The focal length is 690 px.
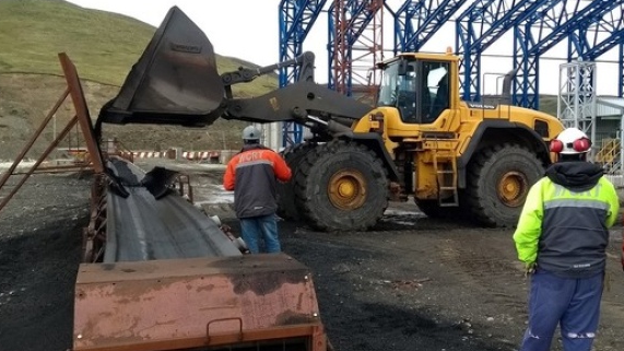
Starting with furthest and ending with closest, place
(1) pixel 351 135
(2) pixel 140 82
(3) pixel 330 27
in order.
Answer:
1. (3) pixel 330 27
2. (1) pixel 351 135
3. (2) pixel 140 82

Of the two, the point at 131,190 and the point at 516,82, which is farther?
the point at 516,82

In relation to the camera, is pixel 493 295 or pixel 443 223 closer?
pixel 493 295

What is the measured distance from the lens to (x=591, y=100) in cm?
2312

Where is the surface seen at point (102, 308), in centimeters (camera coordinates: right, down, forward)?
(-93, 59, 312)

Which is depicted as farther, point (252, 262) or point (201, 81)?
point (201, 81)

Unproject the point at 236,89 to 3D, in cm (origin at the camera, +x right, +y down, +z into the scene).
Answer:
(-620, -714, 5736)

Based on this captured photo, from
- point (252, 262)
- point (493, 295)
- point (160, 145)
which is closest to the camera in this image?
point (252, 262)

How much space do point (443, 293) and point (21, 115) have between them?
46587 mm

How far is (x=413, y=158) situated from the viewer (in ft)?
35.5

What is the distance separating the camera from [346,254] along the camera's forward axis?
8.38 metres

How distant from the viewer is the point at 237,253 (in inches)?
189

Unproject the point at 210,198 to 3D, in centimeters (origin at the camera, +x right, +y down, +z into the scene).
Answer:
(-239, 54, 1640)

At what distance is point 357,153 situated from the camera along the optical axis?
10.1 metres

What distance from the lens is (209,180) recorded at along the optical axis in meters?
22.3

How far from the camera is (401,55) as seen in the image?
10.4 metres

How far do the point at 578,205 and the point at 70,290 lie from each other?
4765mm

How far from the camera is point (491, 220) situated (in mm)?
10808

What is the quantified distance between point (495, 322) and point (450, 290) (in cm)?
115

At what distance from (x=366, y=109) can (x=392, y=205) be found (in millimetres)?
4665

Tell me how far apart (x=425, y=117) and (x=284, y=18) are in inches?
880

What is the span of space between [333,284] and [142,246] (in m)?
2.23

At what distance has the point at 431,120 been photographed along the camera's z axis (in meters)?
10.7
